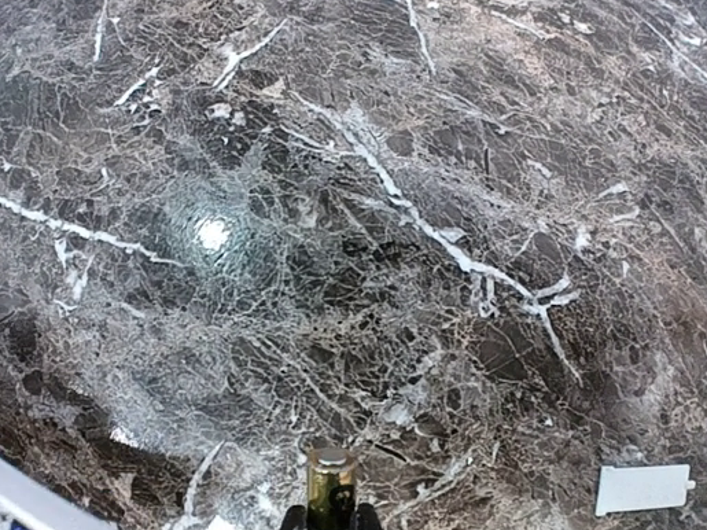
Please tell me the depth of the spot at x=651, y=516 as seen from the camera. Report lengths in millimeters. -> 199 millimeters
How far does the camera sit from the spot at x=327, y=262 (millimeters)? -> 242 millimeters
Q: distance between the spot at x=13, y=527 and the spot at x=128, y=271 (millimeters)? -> 151 millimeters
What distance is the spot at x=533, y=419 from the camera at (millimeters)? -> 217 millimeters
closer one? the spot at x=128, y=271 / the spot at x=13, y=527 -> the spot at x=13, y=527
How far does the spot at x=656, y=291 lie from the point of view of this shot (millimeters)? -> 232 millimeters
